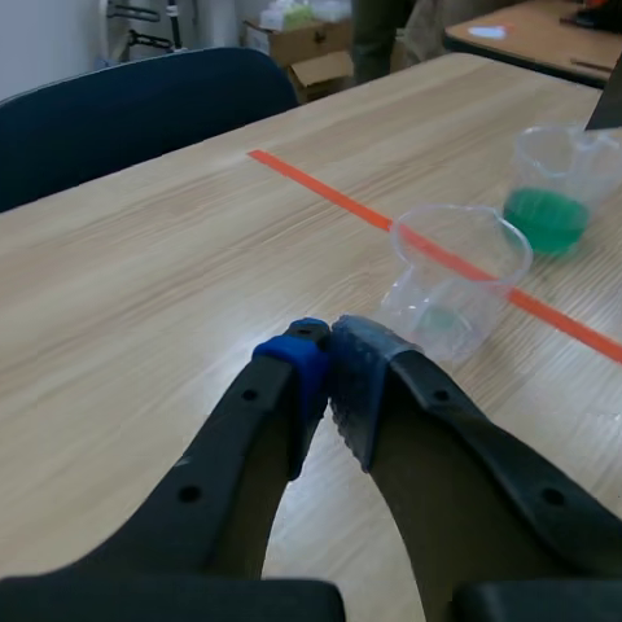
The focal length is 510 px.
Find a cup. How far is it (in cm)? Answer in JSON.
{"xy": [543, 204], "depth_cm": 44.4}
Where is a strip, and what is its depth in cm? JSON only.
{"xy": [535, 307], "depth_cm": 42.9}
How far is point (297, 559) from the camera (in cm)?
27.9
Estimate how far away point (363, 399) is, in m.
0.094
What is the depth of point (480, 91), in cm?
78.7
